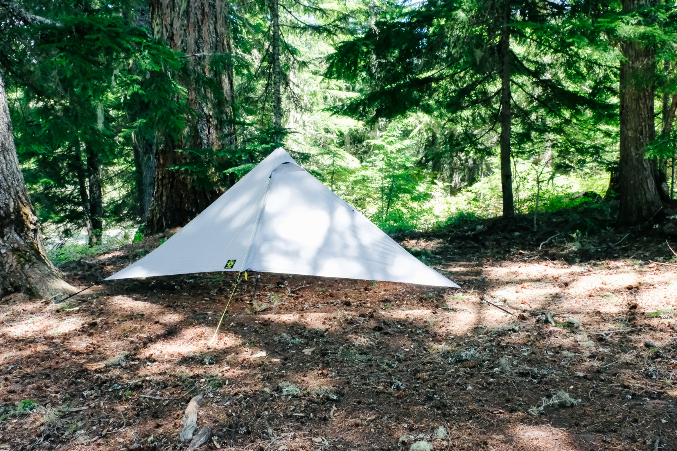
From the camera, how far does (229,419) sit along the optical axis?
85.2 inches

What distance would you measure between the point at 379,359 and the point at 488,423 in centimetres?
93

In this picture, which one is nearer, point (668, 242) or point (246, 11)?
point (668, 242)

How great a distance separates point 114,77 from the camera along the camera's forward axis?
5.50 metres

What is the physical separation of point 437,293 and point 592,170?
8.25 meters

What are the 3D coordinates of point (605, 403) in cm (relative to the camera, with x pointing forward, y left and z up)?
(221, -152, -102)

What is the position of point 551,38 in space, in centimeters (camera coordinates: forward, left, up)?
(638, -351, 307)

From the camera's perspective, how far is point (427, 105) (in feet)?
24.9

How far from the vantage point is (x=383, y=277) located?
3.41 metres

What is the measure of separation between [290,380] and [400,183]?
8.41 meters

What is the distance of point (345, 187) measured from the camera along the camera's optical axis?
1315cm

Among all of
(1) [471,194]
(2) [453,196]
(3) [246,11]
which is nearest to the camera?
(3) [246,11]

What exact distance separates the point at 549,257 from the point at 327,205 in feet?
11.8

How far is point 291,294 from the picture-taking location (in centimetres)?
445

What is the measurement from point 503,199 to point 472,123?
1807 millimetres

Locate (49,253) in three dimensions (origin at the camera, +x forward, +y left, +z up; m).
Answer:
(8.76, 6.54, -0.63)

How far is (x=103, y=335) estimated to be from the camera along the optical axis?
3.17 meters

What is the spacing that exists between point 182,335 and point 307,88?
10609 mm

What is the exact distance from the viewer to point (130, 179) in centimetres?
1293

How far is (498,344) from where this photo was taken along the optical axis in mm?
3049

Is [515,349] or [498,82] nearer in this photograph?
[515,349]

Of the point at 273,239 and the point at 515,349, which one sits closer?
the point at 515,349

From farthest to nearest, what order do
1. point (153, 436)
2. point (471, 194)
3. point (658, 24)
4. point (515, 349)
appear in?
point (471, 194)
point (658, 24)
point (515, 349)
point (153, 436)
